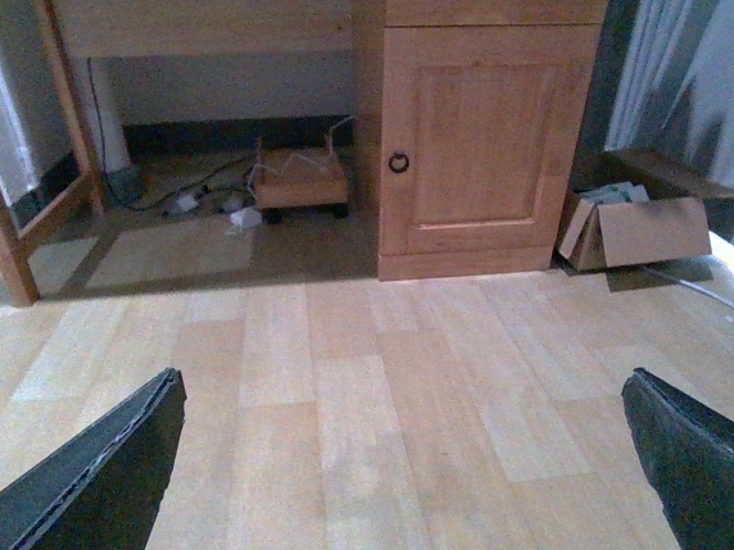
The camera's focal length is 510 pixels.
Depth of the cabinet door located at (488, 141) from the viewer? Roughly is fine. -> Looks like 107 cm.
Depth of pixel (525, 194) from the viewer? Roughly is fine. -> Looks like 115 cm.
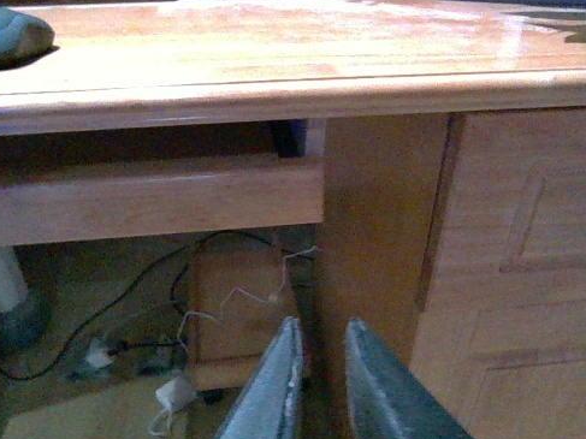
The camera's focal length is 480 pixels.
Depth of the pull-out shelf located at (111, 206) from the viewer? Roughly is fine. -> Looks like 32 cm.
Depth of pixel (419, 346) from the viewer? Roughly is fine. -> Looks like 48 cm.
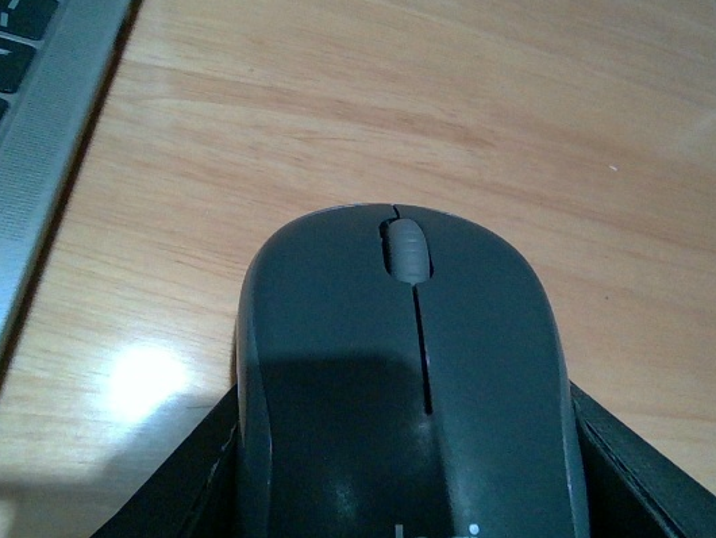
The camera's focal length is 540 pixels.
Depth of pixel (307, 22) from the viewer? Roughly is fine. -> Looks like 20 cm.
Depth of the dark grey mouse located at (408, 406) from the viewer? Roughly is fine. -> Looks like 8 cm.
